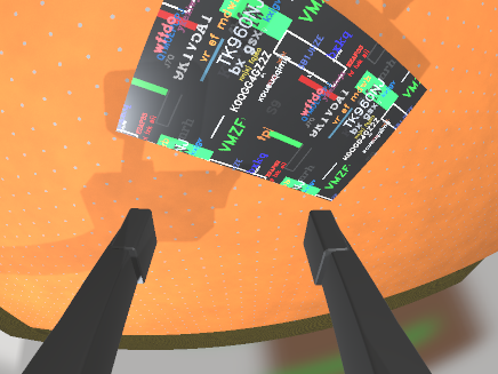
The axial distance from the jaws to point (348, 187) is 13.9 cm.
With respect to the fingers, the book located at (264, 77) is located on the right.
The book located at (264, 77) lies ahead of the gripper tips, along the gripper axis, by 7.6 cm.
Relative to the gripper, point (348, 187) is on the right.
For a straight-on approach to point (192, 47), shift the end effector 2.0 cm left and 6.2 cm up.
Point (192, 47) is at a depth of 13.6 cm.
